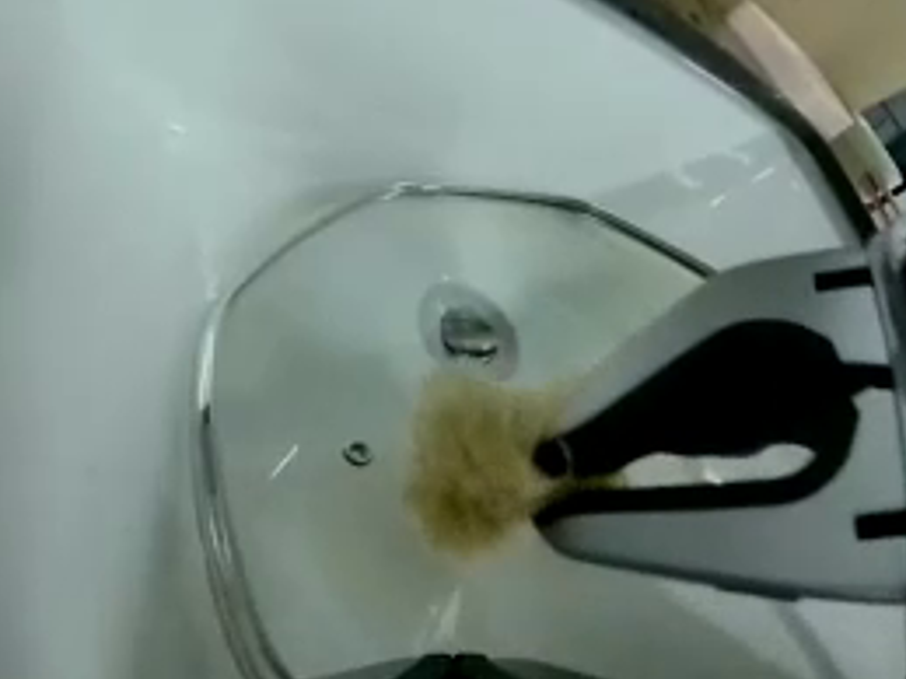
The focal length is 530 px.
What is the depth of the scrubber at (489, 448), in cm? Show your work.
Real size: about 5.1 cm
Edge pixels: (452, 373), (527, 524)
Size in the image = sqrt((527 - 452)^2 + (524 - 373)^2) = 169 px
Distance = focal length * real size / size in the image = 530 * 5.1 / 169 = 16.0 cm
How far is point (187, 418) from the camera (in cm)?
14.6
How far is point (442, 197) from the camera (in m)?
0.27
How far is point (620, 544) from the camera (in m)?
0.14
